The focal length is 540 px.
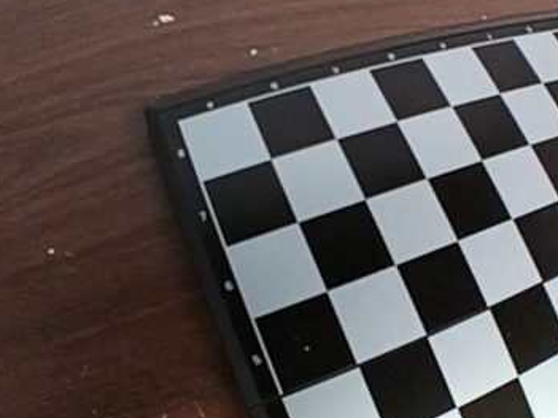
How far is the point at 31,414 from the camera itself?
0.201m

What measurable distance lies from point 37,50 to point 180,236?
0.142m

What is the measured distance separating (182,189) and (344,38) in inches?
5.07

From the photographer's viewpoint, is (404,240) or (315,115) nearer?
(404,240)

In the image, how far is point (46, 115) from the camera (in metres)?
0.256

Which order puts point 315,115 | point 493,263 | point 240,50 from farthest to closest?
point 240,50, point 315,115, point 493,263

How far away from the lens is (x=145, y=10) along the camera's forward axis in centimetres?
28.6

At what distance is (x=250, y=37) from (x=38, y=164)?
0.129 m

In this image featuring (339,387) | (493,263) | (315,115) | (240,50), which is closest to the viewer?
(339,387)

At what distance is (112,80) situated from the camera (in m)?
0.266

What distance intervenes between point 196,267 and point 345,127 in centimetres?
9.3

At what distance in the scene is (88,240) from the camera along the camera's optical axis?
23.2 centimetres

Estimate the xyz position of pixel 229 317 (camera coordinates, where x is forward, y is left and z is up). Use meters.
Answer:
(0.207, 0.019, -0.042)

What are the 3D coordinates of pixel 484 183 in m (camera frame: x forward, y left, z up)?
(0.237, -0.095, 0.013)

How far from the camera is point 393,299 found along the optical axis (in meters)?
0.213

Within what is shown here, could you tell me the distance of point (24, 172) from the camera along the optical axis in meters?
0.244

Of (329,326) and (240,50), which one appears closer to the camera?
(329,326)

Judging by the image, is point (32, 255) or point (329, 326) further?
point (32, 255)

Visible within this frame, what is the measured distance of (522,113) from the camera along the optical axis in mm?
255

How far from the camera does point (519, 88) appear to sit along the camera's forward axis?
10.29 inches

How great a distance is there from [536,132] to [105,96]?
0.221m

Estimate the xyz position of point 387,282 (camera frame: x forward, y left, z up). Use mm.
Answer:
(216, -45, -30)

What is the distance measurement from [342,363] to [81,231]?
0.426ft
